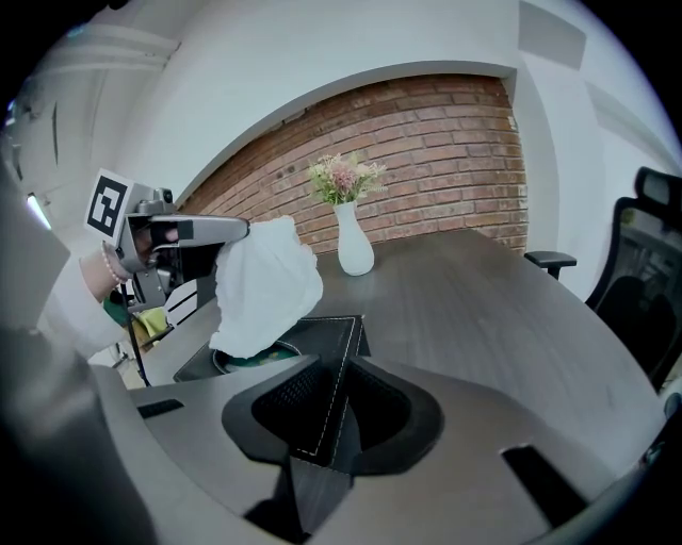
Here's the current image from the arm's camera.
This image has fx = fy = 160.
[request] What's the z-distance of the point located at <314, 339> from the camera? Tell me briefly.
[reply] 141 millimeters, roughly.
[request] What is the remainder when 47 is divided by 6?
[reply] The remainder is 5
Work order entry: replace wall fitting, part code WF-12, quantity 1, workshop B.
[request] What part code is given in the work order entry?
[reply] WF-12
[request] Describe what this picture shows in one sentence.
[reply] A gripper on the left holds up a crumpled white sheet over a dark mat on a table, with a vase of flowers in front of a brick wall and an office chair to the right.
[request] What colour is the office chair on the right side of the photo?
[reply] The office chair is black.
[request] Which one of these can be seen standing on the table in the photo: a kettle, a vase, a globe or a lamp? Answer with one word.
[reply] Vase
